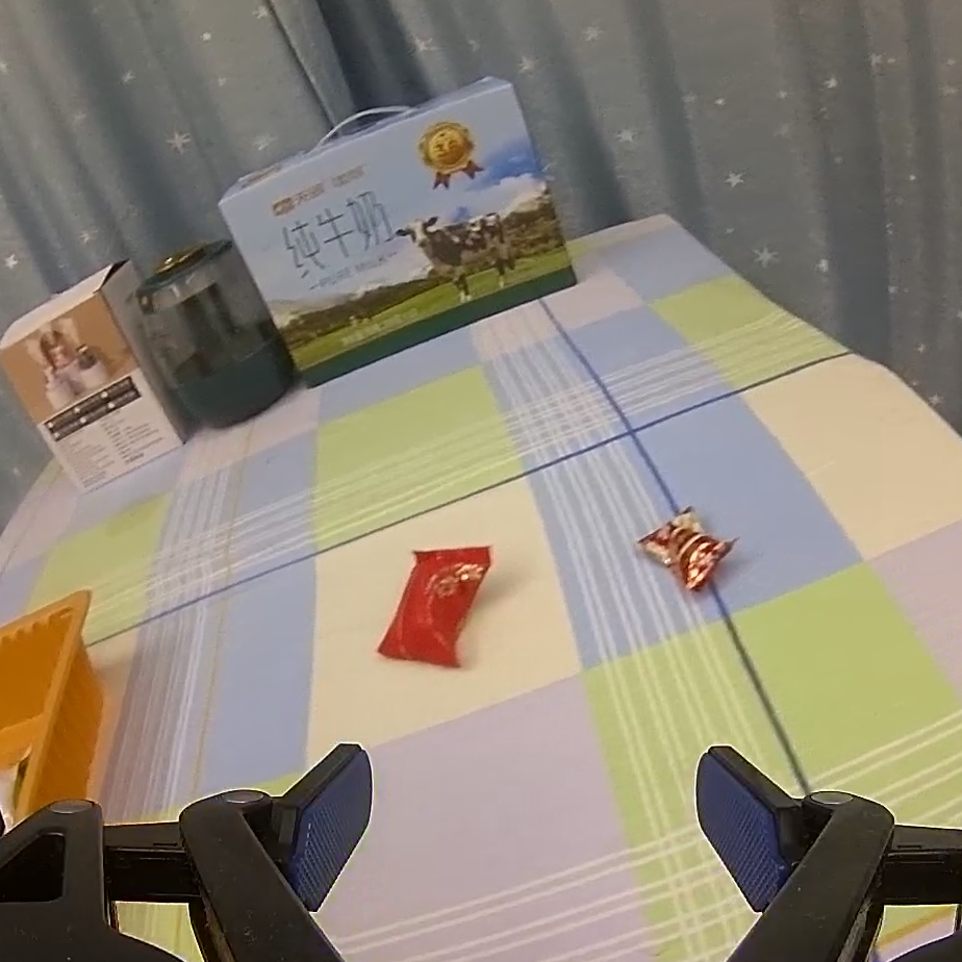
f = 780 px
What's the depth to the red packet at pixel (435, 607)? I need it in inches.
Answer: approx. 15.6in
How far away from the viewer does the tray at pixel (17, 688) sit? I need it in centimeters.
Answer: approx. 45.6cm
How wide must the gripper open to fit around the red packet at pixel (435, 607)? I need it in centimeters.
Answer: approx. 3.7cm
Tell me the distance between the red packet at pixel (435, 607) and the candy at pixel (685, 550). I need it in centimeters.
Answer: approx. 12.9cm
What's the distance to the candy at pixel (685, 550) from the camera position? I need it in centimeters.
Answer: approx. 38.5cm
